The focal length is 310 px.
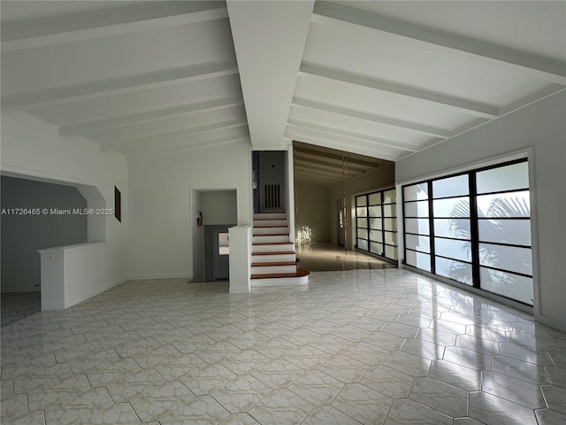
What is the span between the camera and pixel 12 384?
98.3 inches

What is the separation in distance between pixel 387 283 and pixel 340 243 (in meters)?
2.11

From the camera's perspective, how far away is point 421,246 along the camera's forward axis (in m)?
6.74

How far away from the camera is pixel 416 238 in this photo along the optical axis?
691 centimetres

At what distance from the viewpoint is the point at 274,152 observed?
9.49 m

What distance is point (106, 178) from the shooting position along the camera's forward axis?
6.11 metres

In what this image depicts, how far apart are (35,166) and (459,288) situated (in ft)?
22.4

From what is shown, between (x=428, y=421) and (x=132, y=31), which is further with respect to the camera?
(x=132, y=31)

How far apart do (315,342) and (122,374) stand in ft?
5.98

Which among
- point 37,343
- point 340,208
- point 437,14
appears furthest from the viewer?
point 340,208

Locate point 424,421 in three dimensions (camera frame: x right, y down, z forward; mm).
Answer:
(897, 1325, 1943)

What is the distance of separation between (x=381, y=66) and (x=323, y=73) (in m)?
0.68

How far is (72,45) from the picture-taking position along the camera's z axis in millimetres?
2812

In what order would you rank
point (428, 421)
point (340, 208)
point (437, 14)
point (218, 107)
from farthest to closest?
point (340, 208) → point (218, 107) → point (437, 14) → point (428, 421)

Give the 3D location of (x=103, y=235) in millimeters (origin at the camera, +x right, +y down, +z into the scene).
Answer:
(-3531, 445, 6023)

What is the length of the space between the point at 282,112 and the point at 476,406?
4.09m

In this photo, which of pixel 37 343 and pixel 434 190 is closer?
pixel 37 343

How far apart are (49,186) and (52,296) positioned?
294 cm

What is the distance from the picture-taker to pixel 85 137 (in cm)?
527

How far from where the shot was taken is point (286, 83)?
3.63 meters

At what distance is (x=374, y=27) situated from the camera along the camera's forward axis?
2670 mm

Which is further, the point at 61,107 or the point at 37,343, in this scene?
the point at 61,107

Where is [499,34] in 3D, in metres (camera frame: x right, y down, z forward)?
(1.90, -1.56, 2.69)
